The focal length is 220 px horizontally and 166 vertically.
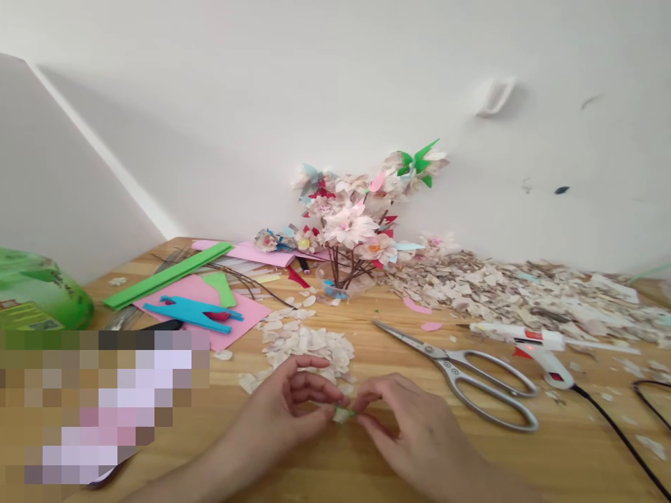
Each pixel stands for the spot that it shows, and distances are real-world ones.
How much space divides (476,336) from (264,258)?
43.3 cm

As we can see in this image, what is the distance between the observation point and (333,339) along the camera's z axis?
0.336m

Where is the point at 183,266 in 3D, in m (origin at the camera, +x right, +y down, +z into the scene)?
(-0.304, 0.039, 0.433)

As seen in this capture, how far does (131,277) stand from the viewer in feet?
1.385

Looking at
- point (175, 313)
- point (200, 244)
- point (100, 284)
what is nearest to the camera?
point (175, 313)

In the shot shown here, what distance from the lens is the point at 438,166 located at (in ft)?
1.241

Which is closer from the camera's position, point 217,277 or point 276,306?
point 276,306

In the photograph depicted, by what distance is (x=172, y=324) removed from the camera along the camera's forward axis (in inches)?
12.92

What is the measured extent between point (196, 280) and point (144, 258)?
0.178 metres

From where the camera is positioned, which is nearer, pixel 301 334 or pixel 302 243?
pixel 301 334

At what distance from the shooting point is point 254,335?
32.9 centimetres

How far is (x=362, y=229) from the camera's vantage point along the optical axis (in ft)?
1.116

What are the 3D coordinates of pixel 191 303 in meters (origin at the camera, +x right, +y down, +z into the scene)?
(-0.226, 0.109, 0.340)

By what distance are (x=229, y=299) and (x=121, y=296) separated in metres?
0.166

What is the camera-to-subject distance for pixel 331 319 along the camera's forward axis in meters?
0.372

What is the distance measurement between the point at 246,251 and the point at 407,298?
37.8cm

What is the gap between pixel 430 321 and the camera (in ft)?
1.310

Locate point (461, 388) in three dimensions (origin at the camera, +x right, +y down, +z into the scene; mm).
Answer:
(160, 231, 289)

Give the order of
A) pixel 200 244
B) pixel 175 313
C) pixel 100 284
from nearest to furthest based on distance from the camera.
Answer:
pixel 175 313, pixel 100 284, pixel 200 244

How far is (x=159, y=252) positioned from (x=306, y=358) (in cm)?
49.3

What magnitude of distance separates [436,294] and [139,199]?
2.312 feet

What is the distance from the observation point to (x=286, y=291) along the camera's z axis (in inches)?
16.82

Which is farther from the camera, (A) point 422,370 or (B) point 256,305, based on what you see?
(B) point 256,305
